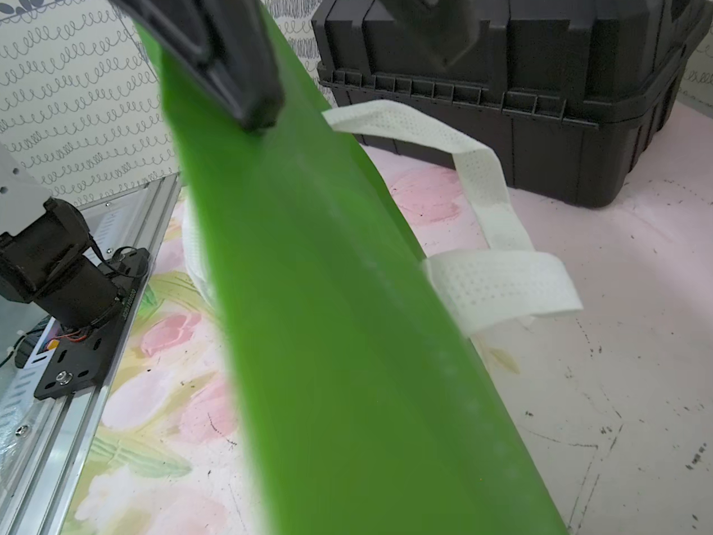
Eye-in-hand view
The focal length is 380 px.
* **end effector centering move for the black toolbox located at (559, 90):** right 13.3 centimetres, up 7.0 centimetres
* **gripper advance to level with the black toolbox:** 28.7 centimetres
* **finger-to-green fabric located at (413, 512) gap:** 3.2 centimetres
